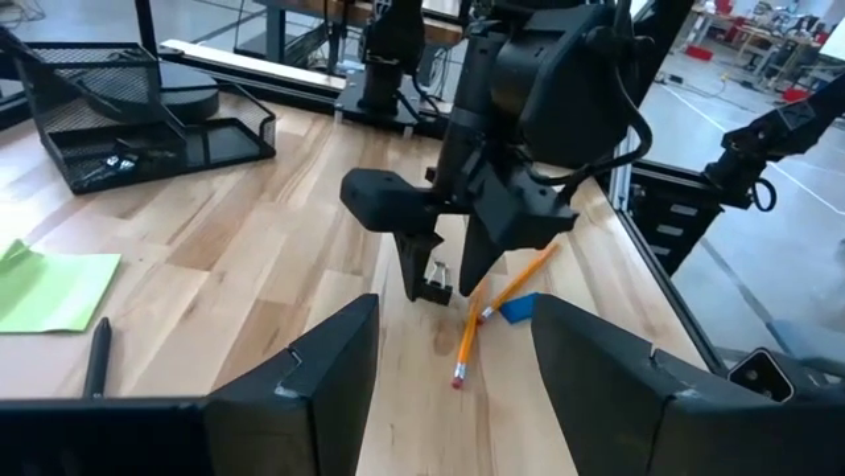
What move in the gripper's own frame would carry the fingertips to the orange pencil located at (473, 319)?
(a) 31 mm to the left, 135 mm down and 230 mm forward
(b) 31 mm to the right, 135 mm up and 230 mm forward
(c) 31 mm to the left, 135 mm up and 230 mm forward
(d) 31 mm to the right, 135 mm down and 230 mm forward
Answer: d
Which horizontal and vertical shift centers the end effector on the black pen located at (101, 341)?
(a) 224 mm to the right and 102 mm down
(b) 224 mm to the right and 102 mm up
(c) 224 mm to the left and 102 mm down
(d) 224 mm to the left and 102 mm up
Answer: c
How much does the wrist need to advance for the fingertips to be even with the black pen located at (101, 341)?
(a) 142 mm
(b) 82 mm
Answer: a
